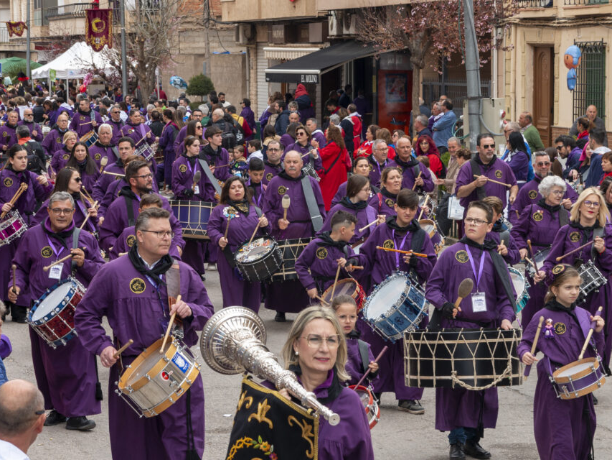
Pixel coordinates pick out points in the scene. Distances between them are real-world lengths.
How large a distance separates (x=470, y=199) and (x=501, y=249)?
452cm

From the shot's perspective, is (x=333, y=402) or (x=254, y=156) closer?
(x=333, y=402)

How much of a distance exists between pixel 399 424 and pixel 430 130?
47.2ft

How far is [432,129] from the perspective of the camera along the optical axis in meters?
21.1

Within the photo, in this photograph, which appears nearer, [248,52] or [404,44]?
[404,44]

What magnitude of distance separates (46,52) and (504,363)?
5943 cm

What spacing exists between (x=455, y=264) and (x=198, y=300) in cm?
222

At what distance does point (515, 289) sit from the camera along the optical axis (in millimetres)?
9525

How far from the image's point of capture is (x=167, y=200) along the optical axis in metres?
12.2

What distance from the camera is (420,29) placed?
26.7 metres

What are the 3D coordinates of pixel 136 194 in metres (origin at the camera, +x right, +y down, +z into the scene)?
(-1.72, -0.36, 11.75)

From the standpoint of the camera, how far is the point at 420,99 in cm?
2723

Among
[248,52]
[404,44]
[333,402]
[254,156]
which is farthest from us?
[248,52]

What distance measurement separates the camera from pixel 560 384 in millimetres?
7356

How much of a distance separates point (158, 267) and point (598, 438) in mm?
3957

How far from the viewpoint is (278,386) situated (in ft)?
14.9

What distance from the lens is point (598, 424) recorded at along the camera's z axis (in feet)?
30.7

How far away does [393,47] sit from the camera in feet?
92.1

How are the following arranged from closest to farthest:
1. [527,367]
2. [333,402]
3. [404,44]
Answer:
[333,402], [527,367], [404,44]

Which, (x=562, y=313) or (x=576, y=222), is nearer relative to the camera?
(x=562, y=313)

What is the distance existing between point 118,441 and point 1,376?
0.93m

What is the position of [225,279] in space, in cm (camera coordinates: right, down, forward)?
(-88, 55, 1268)

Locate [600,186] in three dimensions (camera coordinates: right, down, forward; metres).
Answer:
(3.31, -0.49, 13.05)
